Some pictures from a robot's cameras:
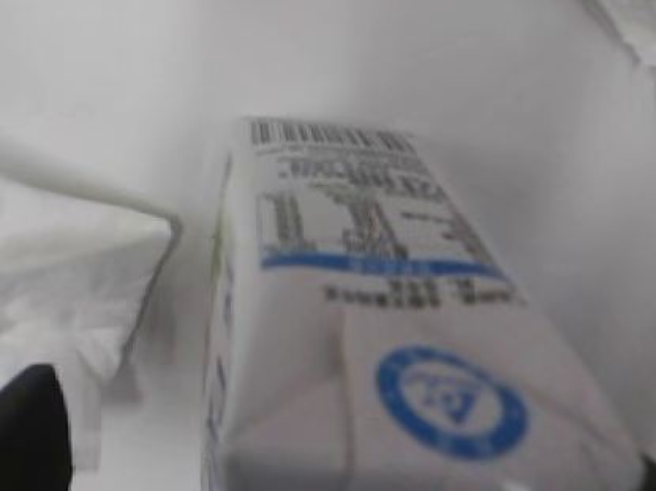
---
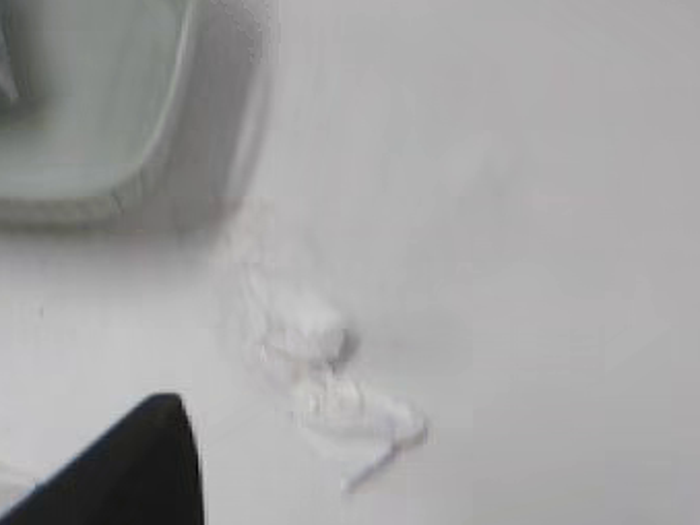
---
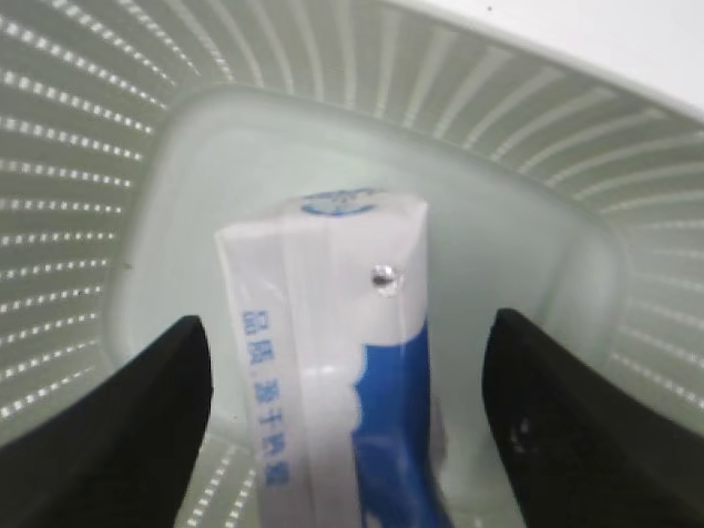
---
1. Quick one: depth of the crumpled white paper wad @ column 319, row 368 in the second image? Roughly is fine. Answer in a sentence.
That's 44cm.
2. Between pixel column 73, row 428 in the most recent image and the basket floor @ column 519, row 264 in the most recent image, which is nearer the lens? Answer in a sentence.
The nearer one is pixel column 73, row 428 in the most recent image.
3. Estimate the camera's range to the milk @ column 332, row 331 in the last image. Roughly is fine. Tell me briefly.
Somewhere near 9cm.
